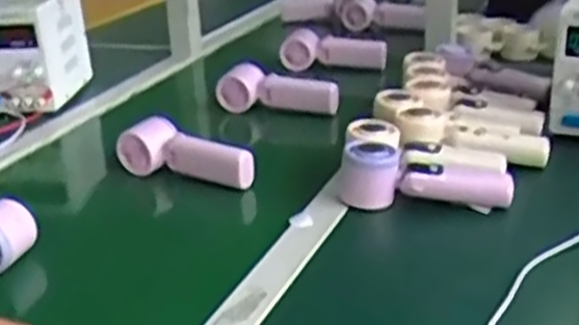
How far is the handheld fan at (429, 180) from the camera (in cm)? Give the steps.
Endpoints: (339, 175), (511, 175)
True span: about 17.3 cm
Span in the image = 511 - 339 = 172 px
Focal length: about 800 px
Depth = focal length * true span / span in the image = 800 * 17.3 / 172 = 80.5 cm
